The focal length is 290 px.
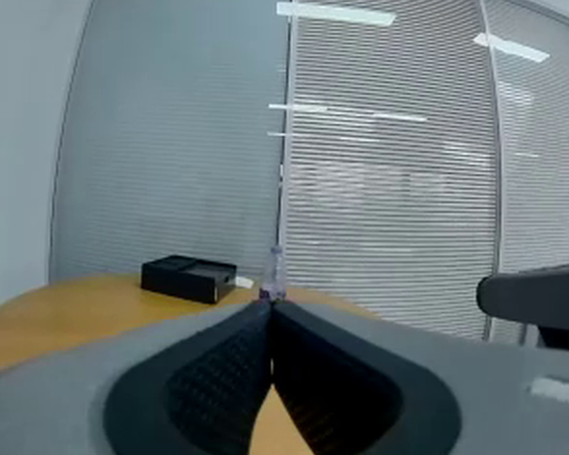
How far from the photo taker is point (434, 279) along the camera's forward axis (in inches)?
52.48

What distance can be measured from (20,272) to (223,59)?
137.1 cm

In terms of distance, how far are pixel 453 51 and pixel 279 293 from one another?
1.49 metres

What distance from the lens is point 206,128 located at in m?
1.19

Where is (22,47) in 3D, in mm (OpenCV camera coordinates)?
(-1238, -771, 883)

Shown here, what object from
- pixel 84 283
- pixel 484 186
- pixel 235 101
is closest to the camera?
pixel 84 283

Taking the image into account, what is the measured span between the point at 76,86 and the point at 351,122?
136.1 centimetres

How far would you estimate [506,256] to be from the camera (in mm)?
1354

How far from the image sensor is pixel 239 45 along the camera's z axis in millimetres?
1163

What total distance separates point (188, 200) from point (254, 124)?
1.444 feet

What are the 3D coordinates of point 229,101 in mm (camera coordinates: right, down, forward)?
(-245, -552, 1188)

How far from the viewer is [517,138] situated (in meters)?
1.31

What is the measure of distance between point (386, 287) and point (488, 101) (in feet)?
3.62

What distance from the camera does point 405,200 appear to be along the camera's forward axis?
1286 millimetres

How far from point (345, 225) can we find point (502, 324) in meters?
1.04

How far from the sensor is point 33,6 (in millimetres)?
866

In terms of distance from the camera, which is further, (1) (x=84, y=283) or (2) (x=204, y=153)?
(2) (x=204, y=153)

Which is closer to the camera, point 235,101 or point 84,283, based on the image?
point 84,283

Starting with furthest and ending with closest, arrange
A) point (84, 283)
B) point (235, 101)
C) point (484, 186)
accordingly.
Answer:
point (484, 186) > point (235, 101) > point (84, 283)

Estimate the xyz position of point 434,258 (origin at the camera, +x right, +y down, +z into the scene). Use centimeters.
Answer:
(70.1, 16.5, 132.3)

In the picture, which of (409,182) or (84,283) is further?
(409,182)

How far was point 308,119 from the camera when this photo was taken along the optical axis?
121.7 cm

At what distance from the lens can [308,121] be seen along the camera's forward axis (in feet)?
4.00
